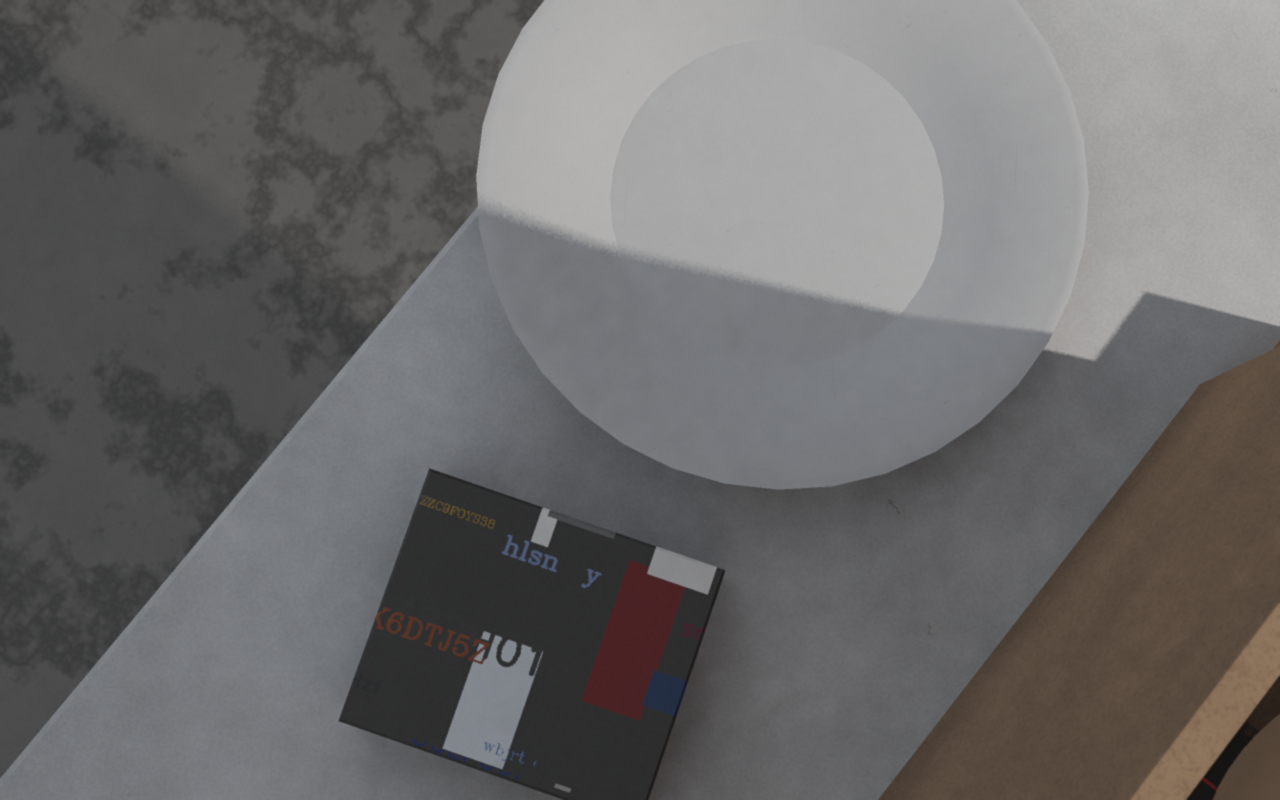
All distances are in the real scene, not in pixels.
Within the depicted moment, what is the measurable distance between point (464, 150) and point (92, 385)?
0.29m

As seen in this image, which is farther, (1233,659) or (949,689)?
(949,689)

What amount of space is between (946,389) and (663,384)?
0.255 feet

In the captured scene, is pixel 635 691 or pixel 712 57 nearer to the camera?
pixel 635 691

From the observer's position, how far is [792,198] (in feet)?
1.82

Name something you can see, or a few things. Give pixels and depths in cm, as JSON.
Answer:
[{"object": "plate", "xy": [782, 223], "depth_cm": 55.4}]

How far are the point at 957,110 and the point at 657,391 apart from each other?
118 millimetres

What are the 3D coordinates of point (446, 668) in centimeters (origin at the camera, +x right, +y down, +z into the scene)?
(-5.1, 7.0, 51.2)

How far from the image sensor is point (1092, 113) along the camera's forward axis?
22.19 inches

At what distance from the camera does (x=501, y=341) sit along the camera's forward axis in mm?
552

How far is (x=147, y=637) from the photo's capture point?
54.0 cm

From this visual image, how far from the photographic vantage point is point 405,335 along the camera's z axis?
55.2cm

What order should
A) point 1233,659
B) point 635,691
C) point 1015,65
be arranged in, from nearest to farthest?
point 1233,659 < point 635,691 < point 1015,65

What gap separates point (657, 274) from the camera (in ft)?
1.81

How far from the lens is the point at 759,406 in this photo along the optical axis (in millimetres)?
540

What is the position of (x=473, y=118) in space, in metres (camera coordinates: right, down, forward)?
(-0.113, -0.192, 1.329)

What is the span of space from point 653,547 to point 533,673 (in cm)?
4.6

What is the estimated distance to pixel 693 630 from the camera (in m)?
0.51
